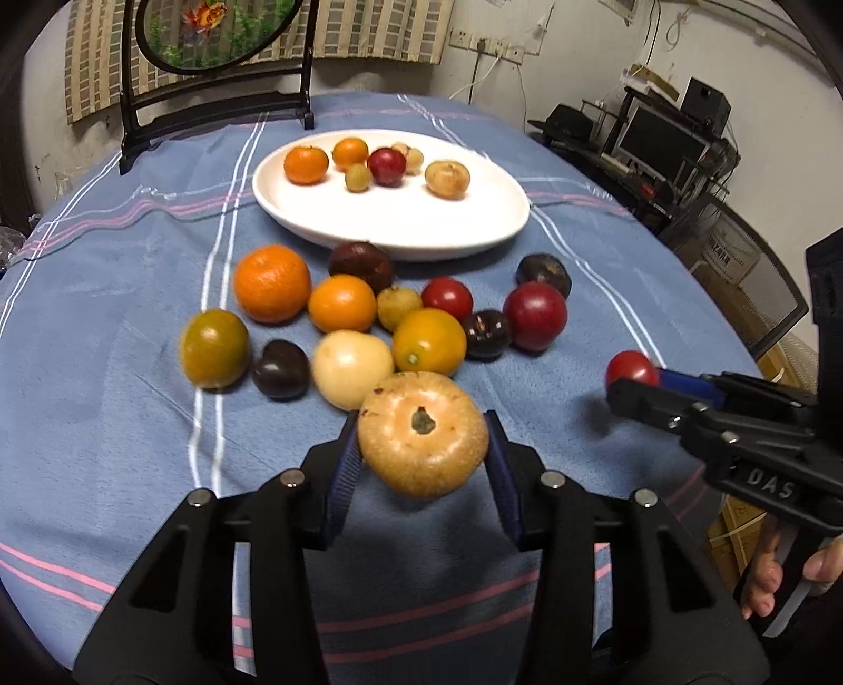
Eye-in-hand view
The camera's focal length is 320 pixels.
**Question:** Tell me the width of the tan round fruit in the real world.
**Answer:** The true width of the tan round fruit is 0.044 m.

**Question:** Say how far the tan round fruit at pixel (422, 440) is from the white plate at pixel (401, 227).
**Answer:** Straight-line distance, the tan round fruit to the white plate: 0.200 m.

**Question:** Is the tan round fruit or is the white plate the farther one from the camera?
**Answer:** Comparing how far the tan round fruit and the white plate are from the camera, the farther is the white plate.

